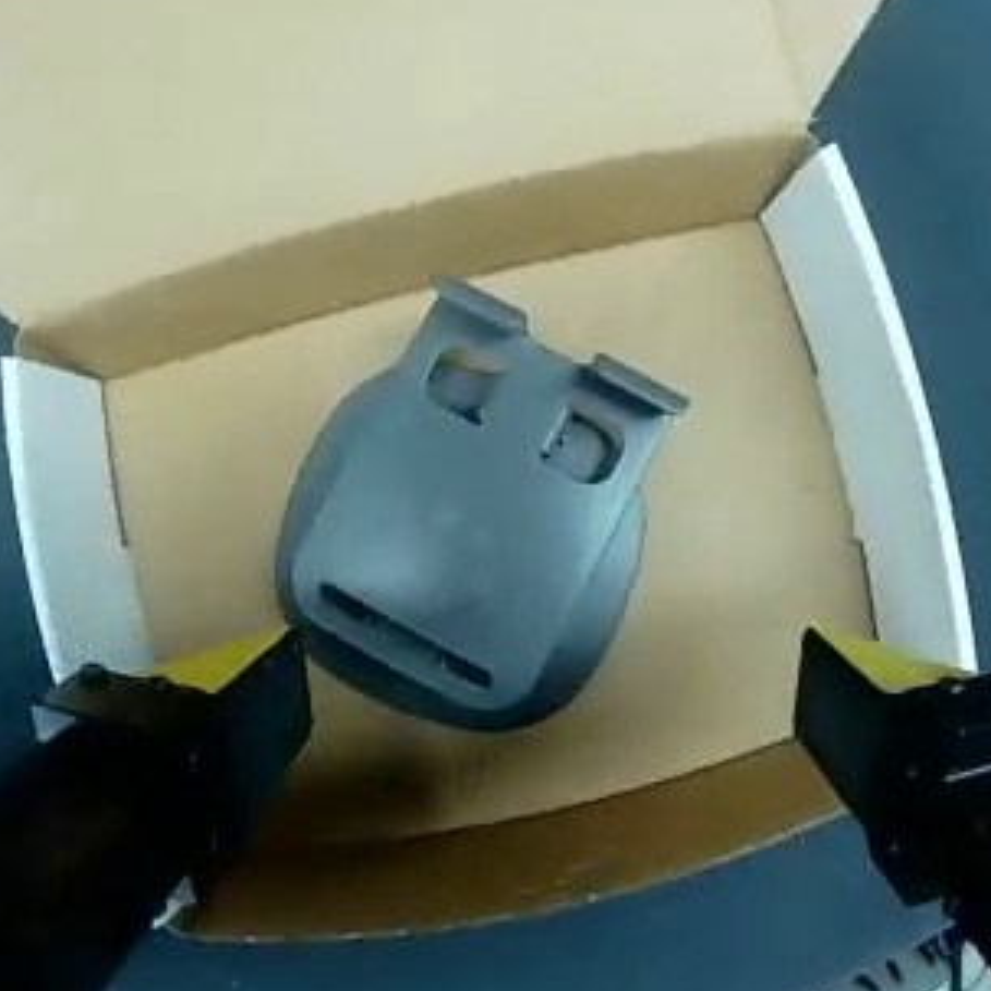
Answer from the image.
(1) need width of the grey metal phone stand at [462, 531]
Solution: 8.5 centimetres
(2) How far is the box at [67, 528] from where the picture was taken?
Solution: 13.3 centimetres
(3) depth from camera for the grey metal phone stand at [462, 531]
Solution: 14.8 centimetres
